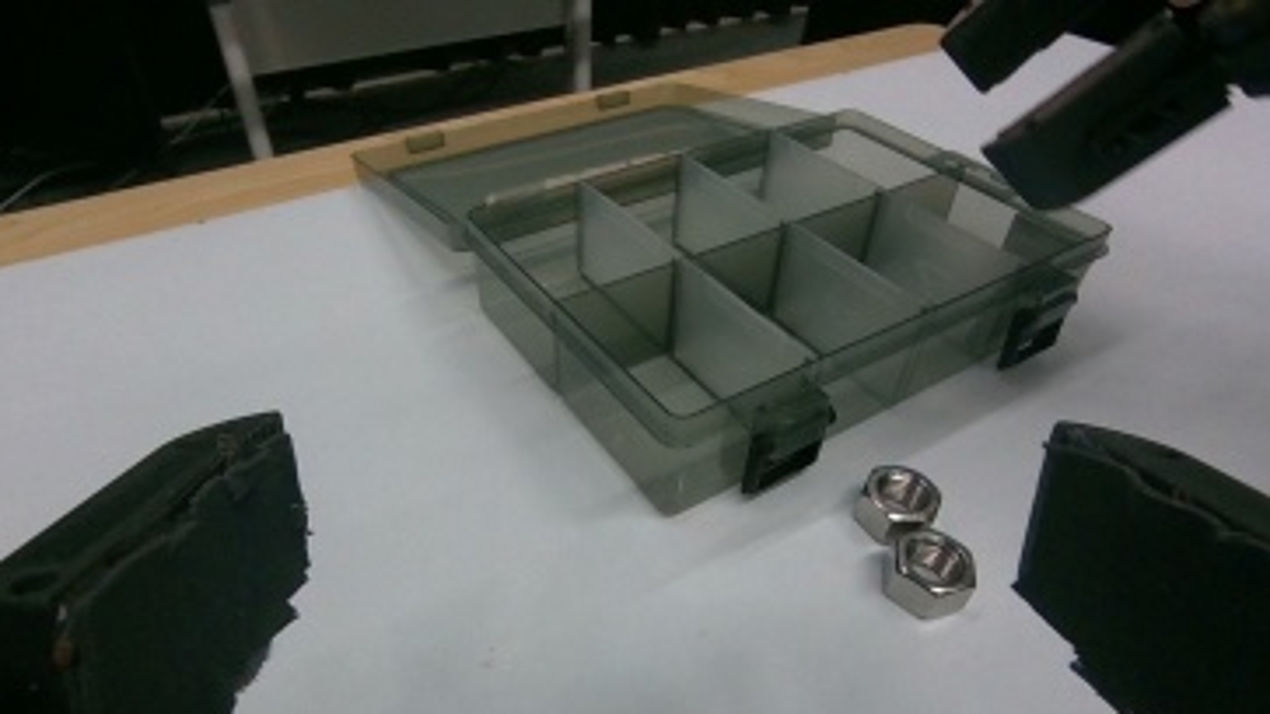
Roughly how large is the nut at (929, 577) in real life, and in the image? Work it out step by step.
Real size ≈ 2.3 cm
Edges: (913, 611), (951, 536)
Size in pixels = √((951 - 913)² + (611 - 536)²) = 84 px
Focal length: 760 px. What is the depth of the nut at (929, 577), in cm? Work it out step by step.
Depth = focal length × real size / size in pixels = 760 × 2.3 / 84 = 20.8 cm
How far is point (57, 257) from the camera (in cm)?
32.7
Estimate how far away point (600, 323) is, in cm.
25.1
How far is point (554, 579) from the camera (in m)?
0.210
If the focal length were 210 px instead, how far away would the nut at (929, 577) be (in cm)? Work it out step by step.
Depth = focal length × real size / size in pixels = 210 × 2.3 / 84 = 5.7 cm
